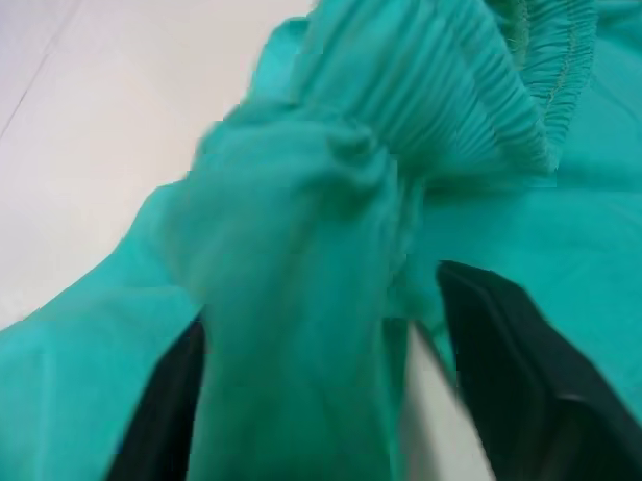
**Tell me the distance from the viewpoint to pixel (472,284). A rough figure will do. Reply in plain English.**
Close to 8 centimeters.

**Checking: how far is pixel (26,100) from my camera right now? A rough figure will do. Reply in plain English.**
Somewhere near 29 centimeters.

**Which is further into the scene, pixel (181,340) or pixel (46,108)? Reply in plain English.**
Looks like pixel (46,108).

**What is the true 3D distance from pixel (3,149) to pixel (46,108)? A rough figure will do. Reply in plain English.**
About 4 centimeters.

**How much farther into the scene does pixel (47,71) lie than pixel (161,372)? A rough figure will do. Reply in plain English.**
Just about 23 centimeters.

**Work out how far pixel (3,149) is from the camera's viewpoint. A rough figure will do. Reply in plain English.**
The depth is 26 centimeters.

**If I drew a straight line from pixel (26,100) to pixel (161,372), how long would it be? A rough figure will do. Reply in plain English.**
About 30 centimeters apart.

